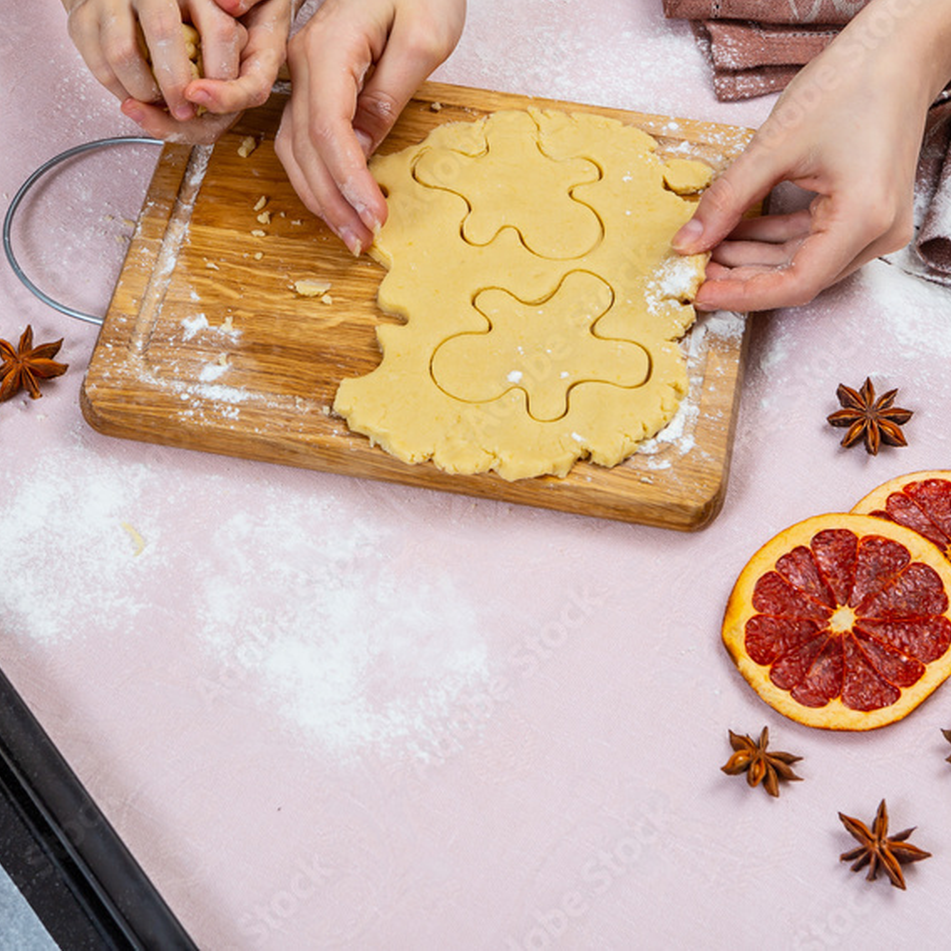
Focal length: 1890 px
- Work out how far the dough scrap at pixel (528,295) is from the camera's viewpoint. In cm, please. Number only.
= 81.4
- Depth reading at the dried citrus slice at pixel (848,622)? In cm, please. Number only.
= 74.7
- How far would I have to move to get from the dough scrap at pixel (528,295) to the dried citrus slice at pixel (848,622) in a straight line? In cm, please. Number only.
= 19.2
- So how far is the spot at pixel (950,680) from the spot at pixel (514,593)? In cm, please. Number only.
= 17.6
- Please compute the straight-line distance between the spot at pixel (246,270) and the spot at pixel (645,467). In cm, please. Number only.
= 19.8
